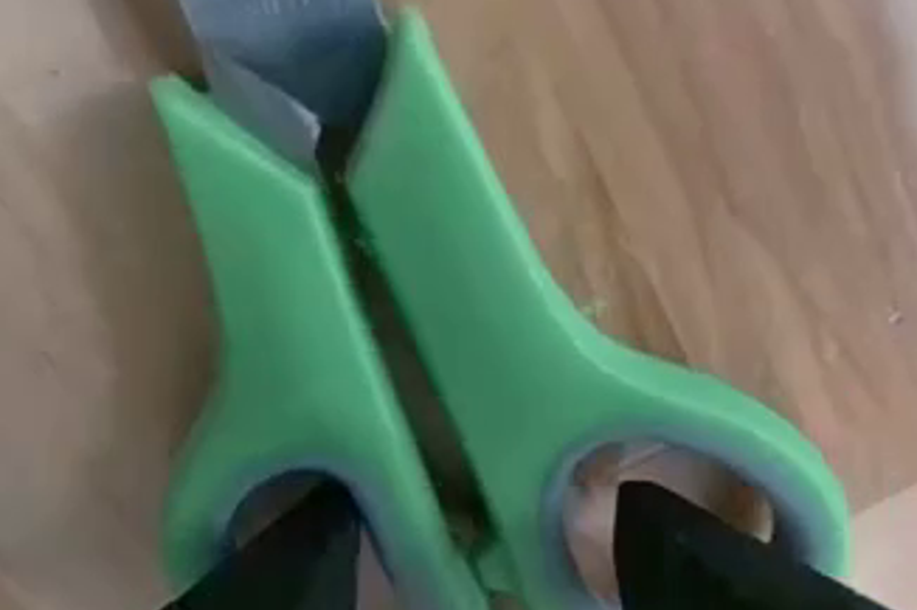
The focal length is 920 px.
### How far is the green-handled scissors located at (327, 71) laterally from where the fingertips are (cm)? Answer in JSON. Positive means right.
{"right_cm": -1.8}

